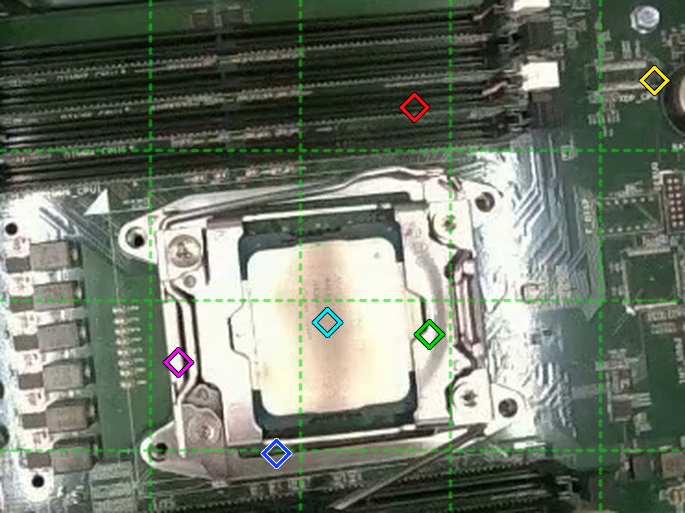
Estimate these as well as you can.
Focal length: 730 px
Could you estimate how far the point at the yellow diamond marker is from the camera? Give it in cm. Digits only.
21.6
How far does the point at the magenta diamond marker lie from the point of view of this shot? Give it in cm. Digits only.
18.7
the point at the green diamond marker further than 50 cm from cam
Nope.
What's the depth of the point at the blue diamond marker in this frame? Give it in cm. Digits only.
19.4
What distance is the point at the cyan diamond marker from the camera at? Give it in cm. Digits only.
19.0
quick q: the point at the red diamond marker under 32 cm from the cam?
Yep.
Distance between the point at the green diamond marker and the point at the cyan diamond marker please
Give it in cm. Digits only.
2.7
